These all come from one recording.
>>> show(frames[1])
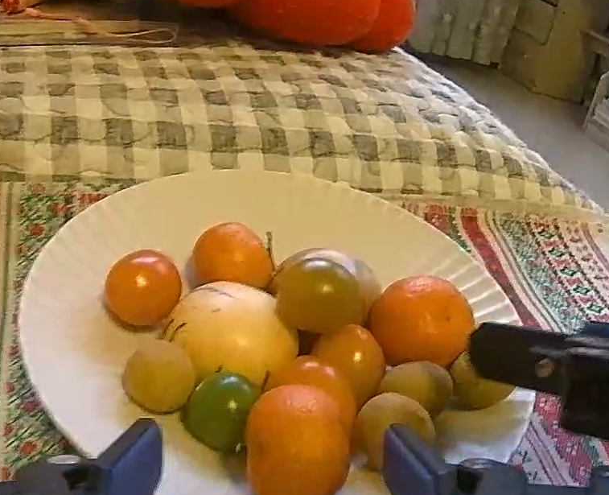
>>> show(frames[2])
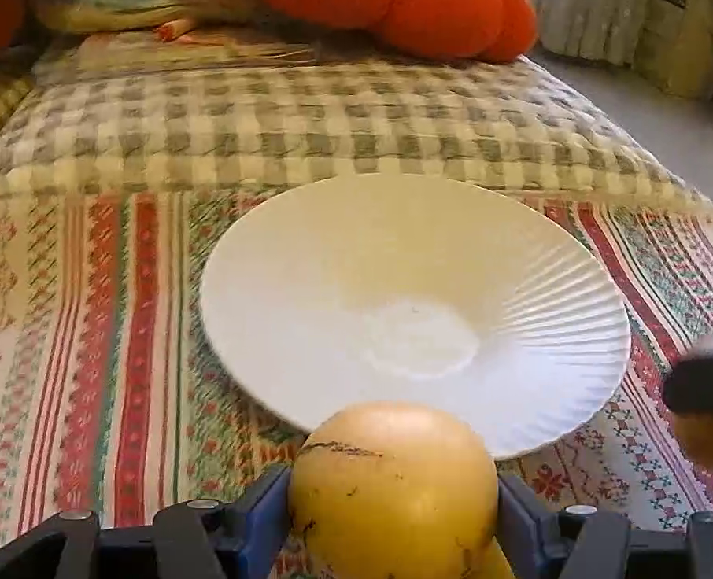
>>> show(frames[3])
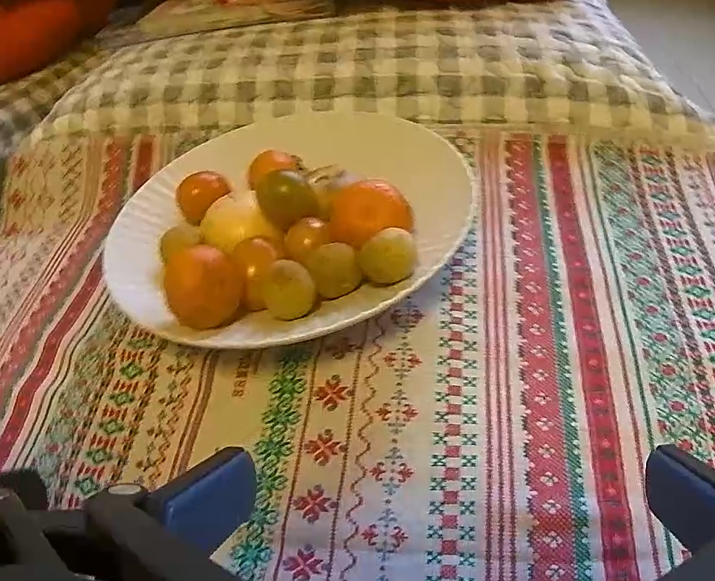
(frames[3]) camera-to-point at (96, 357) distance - 321 mm
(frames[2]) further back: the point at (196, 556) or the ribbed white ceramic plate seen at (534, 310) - The ribbed white ceramic plate seen at (534, 310)
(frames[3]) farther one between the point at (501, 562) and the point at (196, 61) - The point at (196, 61)
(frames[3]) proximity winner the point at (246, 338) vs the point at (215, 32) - The point at (246, 338)
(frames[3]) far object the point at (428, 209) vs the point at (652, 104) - The point at (652, 104)
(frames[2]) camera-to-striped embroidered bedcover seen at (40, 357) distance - 287 mm
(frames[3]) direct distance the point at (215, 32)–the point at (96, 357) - 341 mm
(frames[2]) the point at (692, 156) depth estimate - 1652 mm
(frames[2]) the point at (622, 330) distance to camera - 270 mm
